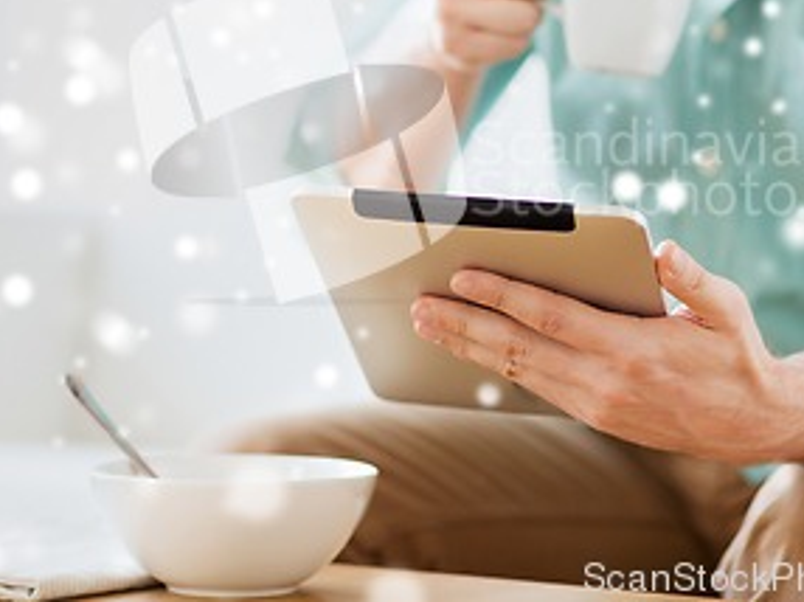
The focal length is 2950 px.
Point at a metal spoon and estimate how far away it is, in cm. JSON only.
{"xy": [108, 423], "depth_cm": 155.8}
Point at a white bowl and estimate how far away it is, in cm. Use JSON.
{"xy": [237, 519], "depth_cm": 151.3}
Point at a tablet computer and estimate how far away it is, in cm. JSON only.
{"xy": [445, 246], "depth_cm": 152.5}
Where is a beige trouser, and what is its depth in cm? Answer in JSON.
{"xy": [701, 516], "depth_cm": 195.6}
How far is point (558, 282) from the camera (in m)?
1.540
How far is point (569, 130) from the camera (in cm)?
211.9
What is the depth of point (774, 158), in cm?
202.4
